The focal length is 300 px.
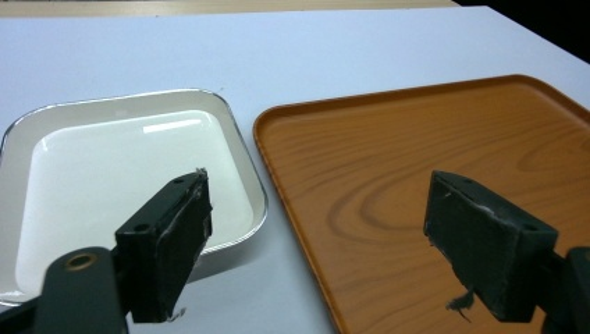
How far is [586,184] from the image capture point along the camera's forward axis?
0.283 metres

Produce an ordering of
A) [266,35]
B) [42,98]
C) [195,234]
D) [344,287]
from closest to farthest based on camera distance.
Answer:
[195,234] → [344,287] → [42,98] → [266,35]

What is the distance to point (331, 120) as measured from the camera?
0.293 metres

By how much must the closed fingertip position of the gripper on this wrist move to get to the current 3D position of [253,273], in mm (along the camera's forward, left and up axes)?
(73, 35, -58)

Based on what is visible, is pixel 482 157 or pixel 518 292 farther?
pixel 482 157

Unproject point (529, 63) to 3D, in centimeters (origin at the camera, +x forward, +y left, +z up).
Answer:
(43.9, -34.3, 15.2)

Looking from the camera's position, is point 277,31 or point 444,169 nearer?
point 444,169

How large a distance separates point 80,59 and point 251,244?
0.857 feet

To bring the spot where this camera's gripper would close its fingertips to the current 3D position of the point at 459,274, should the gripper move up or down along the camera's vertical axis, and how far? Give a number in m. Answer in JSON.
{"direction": "down", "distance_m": 0.022}

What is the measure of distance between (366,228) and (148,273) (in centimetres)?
17.1

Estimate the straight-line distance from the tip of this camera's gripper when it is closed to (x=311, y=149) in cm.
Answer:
14.9

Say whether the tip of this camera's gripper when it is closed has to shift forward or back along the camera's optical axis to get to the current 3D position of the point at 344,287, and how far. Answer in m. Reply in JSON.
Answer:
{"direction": "forward", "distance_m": 0.073}

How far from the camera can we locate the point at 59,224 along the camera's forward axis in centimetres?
19.0

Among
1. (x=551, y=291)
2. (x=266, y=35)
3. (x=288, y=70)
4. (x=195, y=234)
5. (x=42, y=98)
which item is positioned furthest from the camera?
(x=266, y=35)

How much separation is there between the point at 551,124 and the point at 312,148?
0.286 m

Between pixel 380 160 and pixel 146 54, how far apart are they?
26.3cm

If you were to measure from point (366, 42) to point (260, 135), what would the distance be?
0.813 feet

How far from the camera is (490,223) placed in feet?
0.231

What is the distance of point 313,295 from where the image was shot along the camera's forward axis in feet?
0.600

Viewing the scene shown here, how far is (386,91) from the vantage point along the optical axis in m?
0.341

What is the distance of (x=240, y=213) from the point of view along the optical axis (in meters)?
0.213

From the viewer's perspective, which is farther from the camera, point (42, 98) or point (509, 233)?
point (42, 98)

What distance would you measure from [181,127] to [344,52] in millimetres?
236

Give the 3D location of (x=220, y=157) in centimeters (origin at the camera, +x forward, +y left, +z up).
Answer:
(24.3, 6.0, 0.8)

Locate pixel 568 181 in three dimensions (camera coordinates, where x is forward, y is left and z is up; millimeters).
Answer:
(283, -258, -13)

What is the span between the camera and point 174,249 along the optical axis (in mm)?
76

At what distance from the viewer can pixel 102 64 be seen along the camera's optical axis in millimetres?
295
